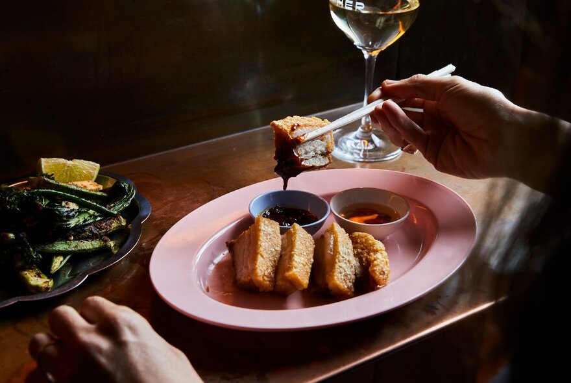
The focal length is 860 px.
Q1. I'd like to know the width of the fried pork belly piece at pixel column 334, row 263. (Unit: centimeters) Leave out the unit.
A1. 4.1

Q2. I'd like to know the width of the pair of chopsticks. (Unit: centimeters) Leave out the unit.
A2. 0.9

Q3. How much does the lime wedge measure along its longest side, in centimeters? Leave out the unit.
A3. 6.5

Q4. What's the span of the fried pork belly piece at pixel column 334, row 263 along its longest direction, in centimeters? Leave out the unit.
A4. 6.7

